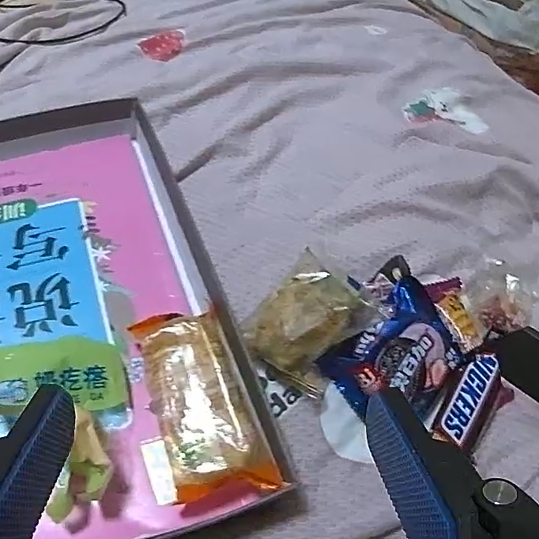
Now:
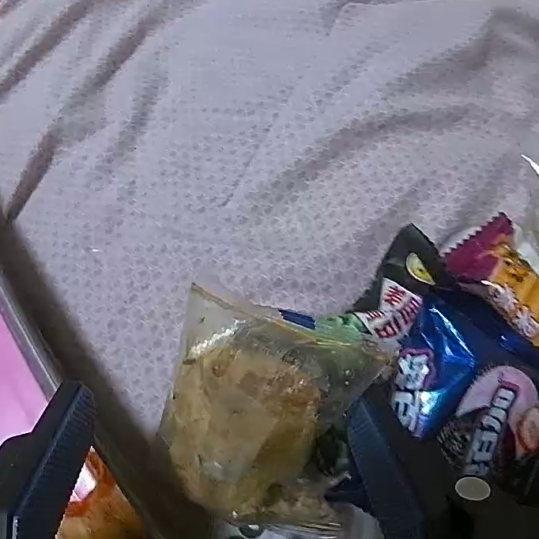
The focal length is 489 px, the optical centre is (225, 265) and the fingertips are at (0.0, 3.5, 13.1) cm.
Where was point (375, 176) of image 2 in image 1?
[390, 231]
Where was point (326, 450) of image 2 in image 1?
[332, 351]
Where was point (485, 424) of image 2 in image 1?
[412, 352]
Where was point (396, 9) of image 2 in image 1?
[441, 148]
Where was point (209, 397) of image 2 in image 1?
[297, 299]
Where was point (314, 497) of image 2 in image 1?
[315, 374]
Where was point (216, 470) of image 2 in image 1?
[286, 332]
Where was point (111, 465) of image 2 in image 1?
[217, 309]
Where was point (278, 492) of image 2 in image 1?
[302, 361]
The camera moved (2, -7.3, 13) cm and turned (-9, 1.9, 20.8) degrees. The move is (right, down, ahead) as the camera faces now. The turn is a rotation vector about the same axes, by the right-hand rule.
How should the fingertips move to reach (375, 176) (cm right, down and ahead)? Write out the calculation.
Match in image 1: (390, 231)
Lens distortion: small
Without the rotation = (390, 231) rotated by (9, -1.9, -20.8) degrees = (340, 99)
Parallax in y = 99 - 176 = -77 px
Pixels from centre = 99 - 265 = -166 px
Depth = (focal length * move down - pixels from centre * move ahead) / parallax = (489 * (-7.3) - (-166) * 13) / (-77) = (-3569.7 - (-2158)) / (-77) = -1411.7 / (-77) = 18.3 cm
Right of the camera ≈ 5.9 cm
Down from the camera ≈ -3.5 cm
Offset = (right, down, depth) - fingertips = (5.9, -3.5, 18.3) - (0.0, 3.5, 13.1) = (5.9, -7.0, 5.2) cm
If I closed now, would that point be between the fingertips? no
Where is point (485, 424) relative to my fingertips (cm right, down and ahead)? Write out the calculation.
Match in image 1: (412, 352)
Lens distortion: too large to triangulate
Depth by eye ≈ 11.8 cm
Right of the camera ≈ 7.3 cm
Down from the camera ≈ 4.4 cm
Offset = (right, down, depth) - fingertips = (7.3, 4.4, 11.8) - (0.0, 3.5, 13.1) = (7.3, 0.9, -1.3) cm
If I closed now, would that point be between the fingertips? no
